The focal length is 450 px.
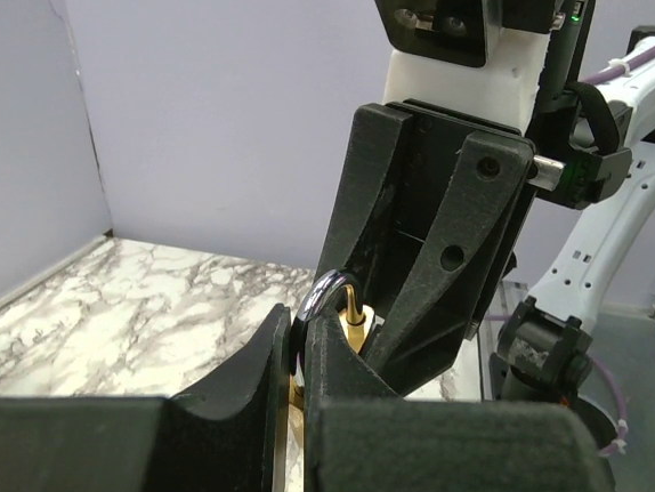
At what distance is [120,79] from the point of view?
797 mm

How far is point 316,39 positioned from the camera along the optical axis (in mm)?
694

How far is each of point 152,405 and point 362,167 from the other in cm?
14.6

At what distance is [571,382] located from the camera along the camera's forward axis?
17.60 inches

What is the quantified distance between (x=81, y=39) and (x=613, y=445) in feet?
3.251

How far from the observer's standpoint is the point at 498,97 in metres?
0.161

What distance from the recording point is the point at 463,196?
6.00 inches

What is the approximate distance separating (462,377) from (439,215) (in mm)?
484

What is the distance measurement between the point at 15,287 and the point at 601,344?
917mm

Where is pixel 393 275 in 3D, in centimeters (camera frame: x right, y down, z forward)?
(2.8, 1.3, 19.2)

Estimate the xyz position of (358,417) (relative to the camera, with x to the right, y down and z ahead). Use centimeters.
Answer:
(0.2, 1.3, 3.2)

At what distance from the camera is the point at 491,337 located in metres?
0.658

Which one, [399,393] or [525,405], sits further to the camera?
[399,393]

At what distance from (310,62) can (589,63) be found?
0.400 metres

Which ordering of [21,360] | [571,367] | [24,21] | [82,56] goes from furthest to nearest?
[82,56]
[24,21]
[21,360]
[571,367]

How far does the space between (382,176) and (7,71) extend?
75.3 cm

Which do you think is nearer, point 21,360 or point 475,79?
point 475,79

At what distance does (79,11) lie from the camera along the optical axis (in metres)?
0.761

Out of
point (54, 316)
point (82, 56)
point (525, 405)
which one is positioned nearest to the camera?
point (525, 405)

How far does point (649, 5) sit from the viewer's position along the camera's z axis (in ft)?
1.918

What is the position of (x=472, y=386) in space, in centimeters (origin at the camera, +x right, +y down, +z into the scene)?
(18.7, 18.0, 56.8)

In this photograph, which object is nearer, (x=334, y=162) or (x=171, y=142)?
(x=334, y=162)

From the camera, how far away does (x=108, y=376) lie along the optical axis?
0.548 metres
